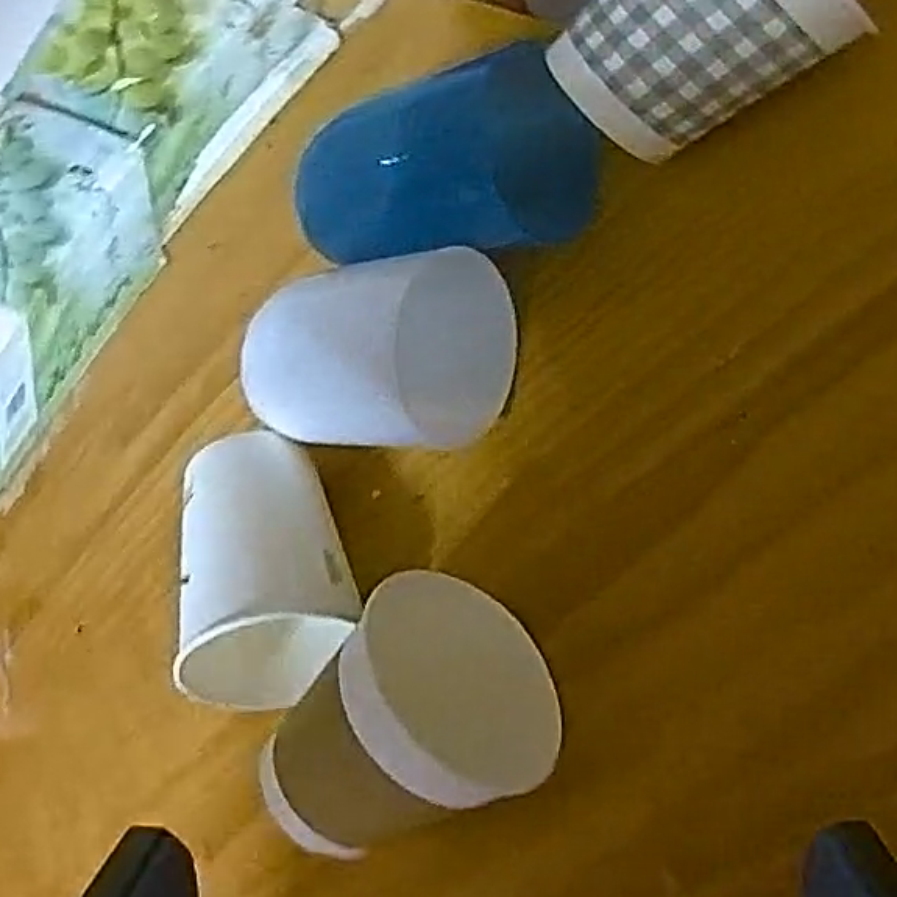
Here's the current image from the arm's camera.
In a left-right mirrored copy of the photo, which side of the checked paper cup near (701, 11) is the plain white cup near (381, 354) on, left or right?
Right

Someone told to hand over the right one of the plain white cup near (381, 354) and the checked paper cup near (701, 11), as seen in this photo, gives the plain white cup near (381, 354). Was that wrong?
Yes

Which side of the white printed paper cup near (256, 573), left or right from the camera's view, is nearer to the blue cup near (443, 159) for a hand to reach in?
Right

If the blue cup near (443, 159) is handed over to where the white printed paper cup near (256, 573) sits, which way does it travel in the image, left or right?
Left

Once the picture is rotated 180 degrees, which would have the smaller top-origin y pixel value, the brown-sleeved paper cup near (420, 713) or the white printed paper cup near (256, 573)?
The brown-sleeved paper cup

